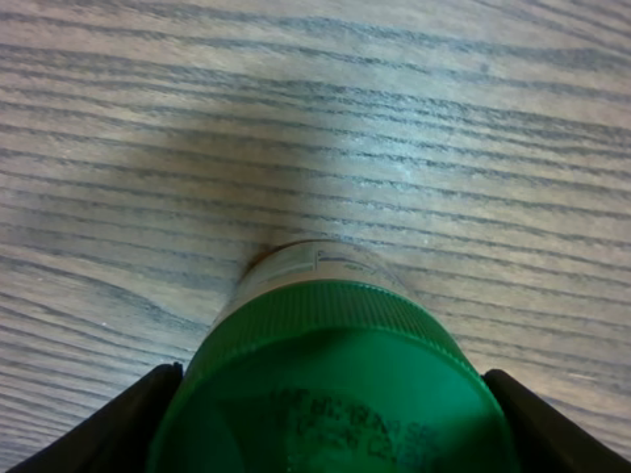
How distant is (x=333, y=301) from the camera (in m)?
0.083

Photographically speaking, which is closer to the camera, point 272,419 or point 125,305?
point 272,419

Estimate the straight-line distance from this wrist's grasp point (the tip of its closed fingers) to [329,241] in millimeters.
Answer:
65

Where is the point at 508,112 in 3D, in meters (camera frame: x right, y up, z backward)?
(0.068, 0.044, -0.147)

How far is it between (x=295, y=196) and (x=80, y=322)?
0.087 metres

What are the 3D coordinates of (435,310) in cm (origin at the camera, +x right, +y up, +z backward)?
(4.5, -2.8, -15.6)

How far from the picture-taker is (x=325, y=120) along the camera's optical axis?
0.145 metres

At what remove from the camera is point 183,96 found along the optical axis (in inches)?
5.61

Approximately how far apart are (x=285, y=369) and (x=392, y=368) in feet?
0.058

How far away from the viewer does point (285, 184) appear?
14.8 centimetres

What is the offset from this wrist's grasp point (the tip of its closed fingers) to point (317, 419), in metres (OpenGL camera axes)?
(-0.005, 0.005, 0.027)

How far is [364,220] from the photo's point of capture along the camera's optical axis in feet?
0.494

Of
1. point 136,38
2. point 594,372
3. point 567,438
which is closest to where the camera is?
point 567,438

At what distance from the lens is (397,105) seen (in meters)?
0.145

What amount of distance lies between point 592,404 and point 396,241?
0.349 ft

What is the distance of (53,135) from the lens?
0.468 feet

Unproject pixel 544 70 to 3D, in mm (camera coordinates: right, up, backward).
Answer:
(81, 59, -145)

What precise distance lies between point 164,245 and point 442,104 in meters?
0.107

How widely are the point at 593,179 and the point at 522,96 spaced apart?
0.041 meters

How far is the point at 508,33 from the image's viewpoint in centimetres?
14.3

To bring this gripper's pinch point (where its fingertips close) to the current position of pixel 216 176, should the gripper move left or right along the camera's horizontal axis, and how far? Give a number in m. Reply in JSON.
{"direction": "left", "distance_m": 0.038}

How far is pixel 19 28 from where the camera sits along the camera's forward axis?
13.8 cm

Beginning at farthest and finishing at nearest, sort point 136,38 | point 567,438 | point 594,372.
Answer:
point 594,372
point 136,38
point 567,438

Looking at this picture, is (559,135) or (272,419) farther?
(559,135)

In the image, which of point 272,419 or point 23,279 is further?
point 23,279

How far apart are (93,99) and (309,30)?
74 mm

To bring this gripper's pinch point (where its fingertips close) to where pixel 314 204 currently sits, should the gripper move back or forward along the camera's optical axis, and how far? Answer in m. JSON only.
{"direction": "forward", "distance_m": 0.054}
